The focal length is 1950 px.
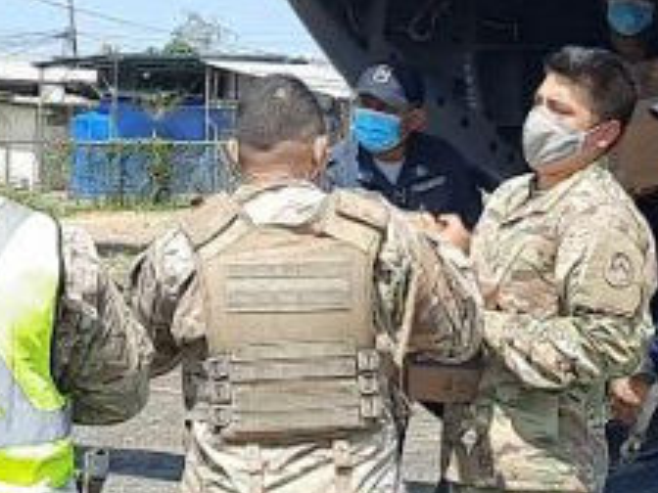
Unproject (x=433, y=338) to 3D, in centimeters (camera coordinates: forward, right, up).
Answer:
(392, 21, -18)

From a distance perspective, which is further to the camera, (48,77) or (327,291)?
(48,77)

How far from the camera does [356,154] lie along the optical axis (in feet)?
20.4

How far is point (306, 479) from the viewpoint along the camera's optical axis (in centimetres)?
369

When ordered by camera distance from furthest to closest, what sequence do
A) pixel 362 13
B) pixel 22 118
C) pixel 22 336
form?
pixel 22 118 > pixel 362 13 > pixel 22 336

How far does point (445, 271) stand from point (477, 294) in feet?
0.51

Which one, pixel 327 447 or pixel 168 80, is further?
pixel 168 80

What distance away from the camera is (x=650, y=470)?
679 centimetres

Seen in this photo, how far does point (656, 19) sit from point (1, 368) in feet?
14.1

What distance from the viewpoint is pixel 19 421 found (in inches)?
131

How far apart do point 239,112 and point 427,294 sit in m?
0.53

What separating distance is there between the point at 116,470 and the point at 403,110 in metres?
3.51

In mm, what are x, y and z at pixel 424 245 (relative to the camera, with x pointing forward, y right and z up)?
(3884, 188, 3)

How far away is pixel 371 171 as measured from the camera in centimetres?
617

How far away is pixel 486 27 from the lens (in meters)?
6.76

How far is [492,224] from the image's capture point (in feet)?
15.0

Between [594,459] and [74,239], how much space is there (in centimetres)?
147

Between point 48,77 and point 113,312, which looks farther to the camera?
point 48,77

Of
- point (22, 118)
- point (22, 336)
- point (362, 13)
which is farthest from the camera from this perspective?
point (22, 118)

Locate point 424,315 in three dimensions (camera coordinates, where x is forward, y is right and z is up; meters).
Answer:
(3.87, 0.19, -0.14)

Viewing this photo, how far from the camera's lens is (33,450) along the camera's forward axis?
3342mm

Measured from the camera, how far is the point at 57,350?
3.43 metres

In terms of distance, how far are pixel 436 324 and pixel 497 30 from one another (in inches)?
120
